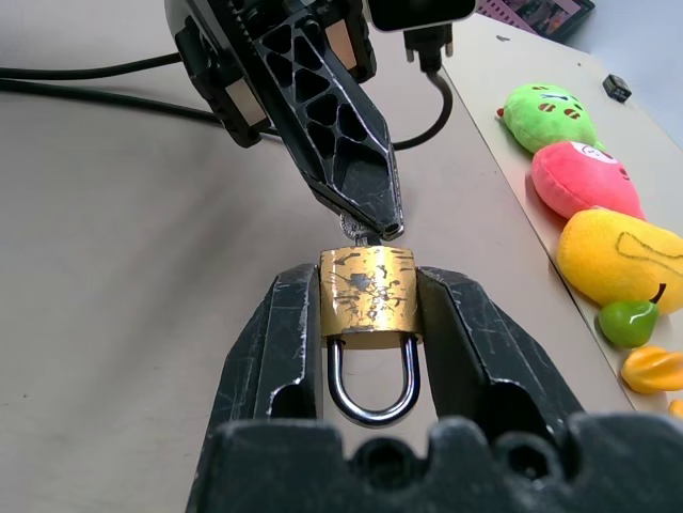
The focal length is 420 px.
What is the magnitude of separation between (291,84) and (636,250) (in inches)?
10.27

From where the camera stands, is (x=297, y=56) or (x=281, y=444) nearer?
(x=281, y=444)

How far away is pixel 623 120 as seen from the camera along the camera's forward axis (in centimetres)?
55.2

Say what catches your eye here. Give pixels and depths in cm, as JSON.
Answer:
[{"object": "key", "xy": [352, 228], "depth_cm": 12.5}, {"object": "brass padlock", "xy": [367, 297], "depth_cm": 9.5}]

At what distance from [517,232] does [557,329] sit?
80 millimetres

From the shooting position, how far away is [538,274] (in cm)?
29.2

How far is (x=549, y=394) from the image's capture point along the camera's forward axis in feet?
0.198

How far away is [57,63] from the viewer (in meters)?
0.251

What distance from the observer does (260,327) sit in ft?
0.242

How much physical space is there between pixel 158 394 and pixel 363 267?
0.363ft

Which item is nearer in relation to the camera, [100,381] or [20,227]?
[100,381]

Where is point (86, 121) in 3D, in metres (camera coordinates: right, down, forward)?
(-0.140, -0.072, 0.233)

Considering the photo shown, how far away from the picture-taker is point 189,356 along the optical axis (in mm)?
175

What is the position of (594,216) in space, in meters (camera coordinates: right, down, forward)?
(0.176, -0.024, 0.287)

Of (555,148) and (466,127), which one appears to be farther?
(466,127)

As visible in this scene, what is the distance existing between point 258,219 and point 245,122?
0.271ft

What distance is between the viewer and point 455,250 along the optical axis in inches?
10.89

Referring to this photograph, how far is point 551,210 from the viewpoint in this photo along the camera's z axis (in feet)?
1.142
